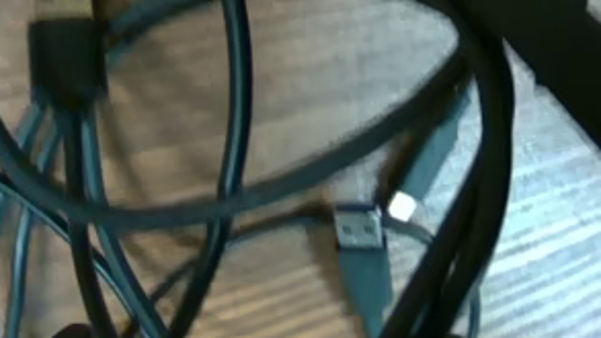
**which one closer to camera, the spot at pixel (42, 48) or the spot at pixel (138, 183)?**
spot at pixel (42, 48)

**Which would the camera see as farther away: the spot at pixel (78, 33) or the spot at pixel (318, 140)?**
spot at pixel (318, 140)

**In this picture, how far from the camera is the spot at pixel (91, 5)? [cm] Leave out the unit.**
14.1

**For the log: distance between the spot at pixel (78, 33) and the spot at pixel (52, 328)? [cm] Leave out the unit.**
8.0

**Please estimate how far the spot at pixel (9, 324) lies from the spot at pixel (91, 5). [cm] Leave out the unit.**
8.3

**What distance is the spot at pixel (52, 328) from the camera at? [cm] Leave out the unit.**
17.2

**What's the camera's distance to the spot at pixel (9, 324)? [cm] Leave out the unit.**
16.6

